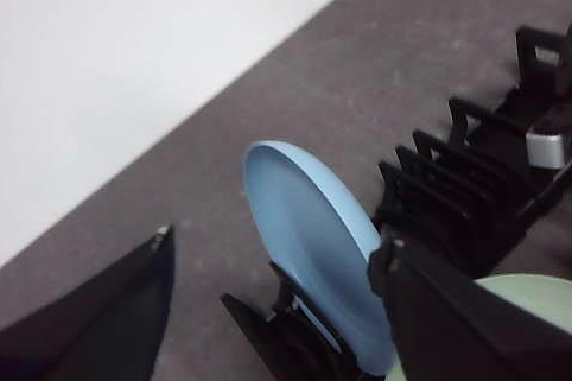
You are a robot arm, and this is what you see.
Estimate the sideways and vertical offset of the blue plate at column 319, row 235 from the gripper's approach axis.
Right by 1.4 in / down by 6.7 in
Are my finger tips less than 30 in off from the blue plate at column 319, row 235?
Yes
